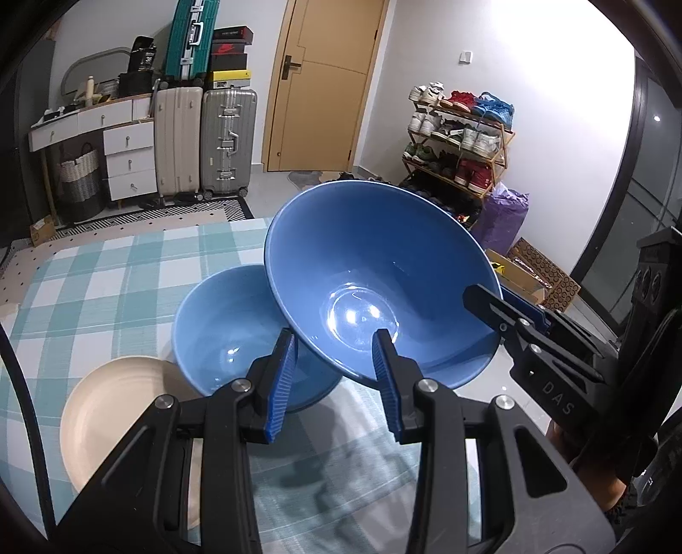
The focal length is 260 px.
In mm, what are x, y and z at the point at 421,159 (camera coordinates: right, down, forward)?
(806, -993, 2166)

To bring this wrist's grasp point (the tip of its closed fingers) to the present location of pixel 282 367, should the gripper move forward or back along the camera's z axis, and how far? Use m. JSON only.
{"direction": "back", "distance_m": 0.032}

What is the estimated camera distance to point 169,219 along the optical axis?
5.501ft

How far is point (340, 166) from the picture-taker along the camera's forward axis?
3.36 m

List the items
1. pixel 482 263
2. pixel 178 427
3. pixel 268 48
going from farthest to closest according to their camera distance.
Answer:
pixel 268 48
pixel 482 263
pixel 178 427

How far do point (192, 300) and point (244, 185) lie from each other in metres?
2.13

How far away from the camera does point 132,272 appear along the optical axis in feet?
1.47

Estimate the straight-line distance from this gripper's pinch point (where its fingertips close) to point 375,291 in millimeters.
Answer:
107

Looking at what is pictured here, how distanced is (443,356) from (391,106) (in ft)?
10.78

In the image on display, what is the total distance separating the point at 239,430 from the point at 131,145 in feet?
7.53

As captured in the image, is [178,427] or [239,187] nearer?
[178,427]

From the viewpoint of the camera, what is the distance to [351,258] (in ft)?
0.75

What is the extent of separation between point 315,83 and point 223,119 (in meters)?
1.35

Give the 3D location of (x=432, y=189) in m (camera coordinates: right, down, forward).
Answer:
(0.903, -0.709, 2.210)

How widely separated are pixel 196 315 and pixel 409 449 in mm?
353

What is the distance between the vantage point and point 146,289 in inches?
16.73

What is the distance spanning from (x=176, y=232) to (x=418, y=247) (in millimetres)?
617

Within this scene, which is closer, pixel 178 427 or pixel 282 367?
pixel 178 427

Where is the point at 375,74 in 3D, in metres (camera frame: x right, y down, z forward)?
(0.533, -2.476, 2.656)

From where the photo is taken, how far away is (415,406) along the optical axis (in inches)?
2.94

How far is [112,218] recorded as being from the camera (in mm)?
1545

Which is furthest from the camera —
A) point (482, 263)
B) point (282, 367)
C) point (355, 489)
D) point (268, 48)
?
point (268, 48)

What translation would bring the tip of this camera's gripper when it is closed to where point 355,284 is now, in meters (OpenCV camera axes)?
(0.019, -0.020, 0.097)

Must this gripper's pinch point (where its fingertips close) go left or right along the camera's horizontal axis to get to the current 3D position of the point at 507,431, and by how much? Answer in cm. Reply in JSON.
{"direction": "right", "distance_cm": 5.3}

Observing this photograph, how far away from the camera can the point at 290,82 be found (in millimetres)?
2317

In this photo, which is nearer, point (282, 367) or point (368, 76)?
point (282, 367)

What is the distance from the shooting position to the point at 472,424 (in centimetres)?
6.3
